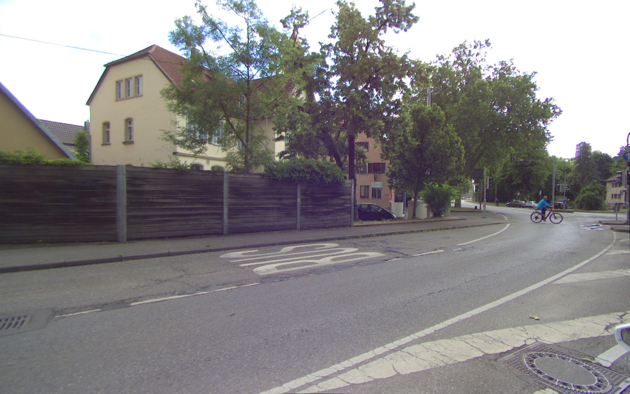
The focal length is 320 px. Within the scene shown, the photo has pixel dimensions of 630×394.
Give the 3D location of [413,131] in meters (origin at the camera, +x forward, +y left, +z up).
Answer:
(19.99, -5.93, 4.05)

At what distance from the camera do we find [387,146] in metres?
20.9

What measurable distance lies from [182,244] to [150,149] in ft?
54.9

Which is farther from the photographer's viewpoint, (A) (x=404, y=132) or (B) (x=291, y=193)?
(A) (x=404, y=132)

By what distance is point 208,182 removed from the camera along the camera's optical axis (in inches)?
416

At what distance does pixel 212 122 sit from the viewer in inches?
433

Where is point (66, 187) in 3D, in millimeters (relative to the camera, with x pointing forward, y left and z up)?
(8578, 6664, 307)

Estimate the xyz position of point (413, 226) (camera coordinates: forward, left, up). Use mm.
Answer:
(14568, -4325, -1188)

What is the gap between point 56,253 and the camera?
7.13 metres

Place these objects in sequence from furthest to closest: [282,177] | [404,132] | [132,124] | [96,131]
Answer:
[96,131]
[132,124]
[404,132]
[282,177]

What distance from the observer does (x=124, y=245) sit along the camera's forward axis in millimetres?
8185

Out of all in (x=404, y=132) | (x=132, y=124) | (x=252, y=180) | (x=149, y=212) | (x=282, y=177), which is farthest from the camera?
(x=132, y=124)

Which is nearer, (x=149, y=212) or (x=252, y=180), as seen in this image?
(x=149, y=212)

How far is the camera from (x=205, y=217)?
10529mm

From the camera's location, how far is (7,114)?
1483 centimetres

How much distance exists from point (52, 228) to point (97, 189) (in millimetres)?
1411

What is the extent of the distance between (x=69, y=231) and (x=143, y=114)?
16683mm

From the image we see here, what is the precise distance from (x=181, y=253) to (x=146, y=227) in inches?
85.8

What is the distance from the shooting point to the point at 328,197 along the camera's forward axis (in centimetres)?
1385

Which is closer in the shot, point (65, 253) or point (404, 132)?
point (65, 253)

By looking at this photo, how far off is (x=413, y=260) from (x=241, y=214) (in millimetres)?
6055

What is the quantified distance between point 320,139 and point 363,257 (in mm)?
8239

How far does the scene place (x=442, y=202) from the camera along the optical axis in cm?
2178
